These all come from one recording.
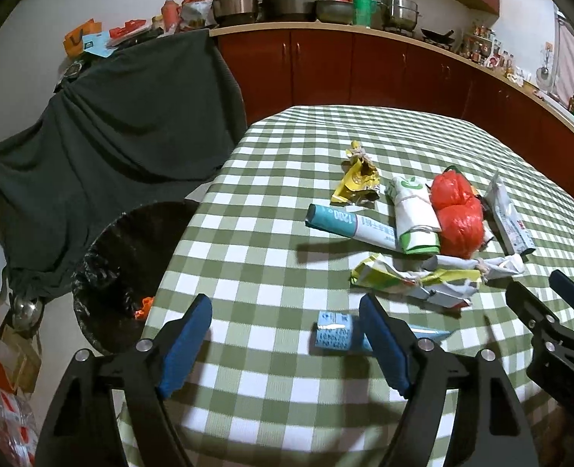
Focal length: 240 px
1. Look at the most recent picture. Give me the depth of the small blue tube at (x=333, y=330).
11.3 cm.
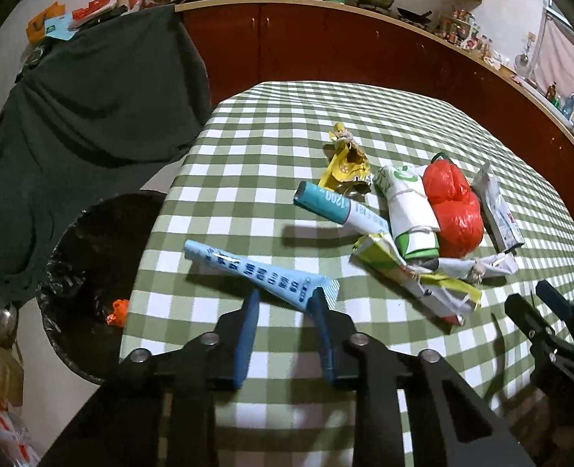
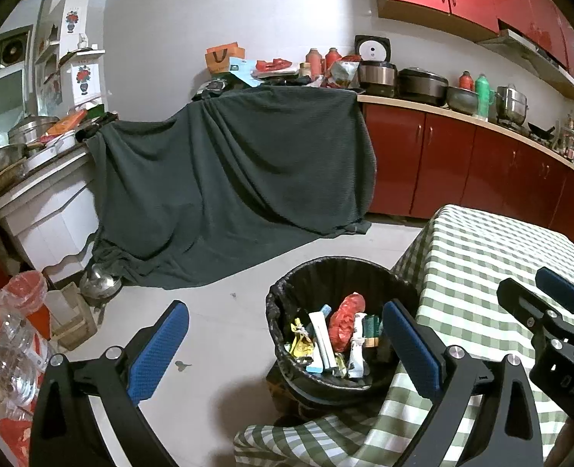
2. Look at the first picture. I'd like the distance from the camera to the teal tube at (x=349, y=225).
14.5 cm.
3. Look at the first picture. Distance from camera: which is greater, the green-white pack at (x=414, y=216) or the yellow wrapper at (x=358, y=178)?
The yellow wrapper.
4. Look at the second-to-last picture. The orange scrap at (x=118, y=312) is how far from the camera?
24.3 cm.
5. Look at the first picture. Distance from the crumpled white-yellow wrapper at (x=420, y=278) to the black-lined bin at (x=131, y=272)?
35.8 cm.
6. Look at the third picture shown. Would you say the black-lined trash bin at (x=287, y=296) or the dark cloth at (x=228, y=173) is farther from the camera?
The dark cloth.
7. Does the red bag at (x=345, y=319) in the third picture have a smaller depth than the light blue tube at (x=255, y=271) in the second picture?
No.
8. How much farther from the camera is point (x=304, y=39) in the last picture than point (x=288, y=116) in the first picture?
94.1 cm.
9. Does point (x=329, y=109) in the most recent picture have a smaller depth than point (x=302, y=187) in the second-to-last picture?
No.
